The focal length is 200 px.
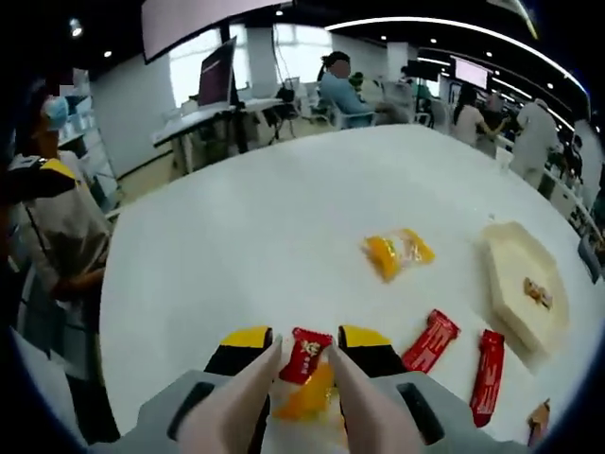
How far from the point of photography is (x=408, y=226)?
0.769 ft

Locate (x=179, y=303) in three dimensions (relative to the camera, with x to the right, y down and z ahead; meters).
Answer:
(-0.129, 0.070, 0.165)

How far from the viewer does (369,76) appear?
4.119 metres

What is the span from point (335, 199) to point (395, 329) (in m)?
0.194

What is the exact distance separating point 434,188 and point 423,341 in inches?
11.34

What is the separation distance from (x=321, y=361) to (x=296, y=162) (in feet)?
1.160

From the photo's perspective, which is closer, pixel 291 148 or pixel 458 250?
pixel 458 250

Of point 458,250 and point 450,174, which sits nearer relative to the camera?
point 458,250

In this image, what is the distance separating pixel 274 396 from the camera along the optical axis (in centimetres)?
10.8

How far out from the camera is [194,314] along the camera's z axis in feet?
0.516

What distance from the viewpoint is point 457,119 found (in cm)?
130.0

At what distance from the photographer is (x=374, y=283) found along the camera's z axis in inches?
7.03

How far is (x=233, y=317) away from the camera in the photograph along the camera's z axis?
0.519ft

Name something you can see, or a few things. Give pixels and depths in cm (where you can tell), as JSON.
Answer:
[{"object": "yellow packet", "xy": [307, 399], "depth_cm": 9.7}, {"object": "white table", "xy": [265, 227], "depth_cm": 24.3}, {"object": "beige hexagonal container", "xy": [510, 260]}, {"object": "red snack packet", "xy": [308, 352], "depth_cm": 12.5}]

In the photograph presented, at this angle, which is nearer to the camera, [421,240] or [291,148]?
[421,240]

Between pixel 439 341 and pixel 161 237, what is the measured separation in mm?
349

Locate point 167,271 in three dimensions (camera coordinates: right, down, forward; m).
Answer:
(-0.164, 0.045, 0.194)

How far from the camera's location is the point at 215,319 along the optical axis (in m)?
0.156
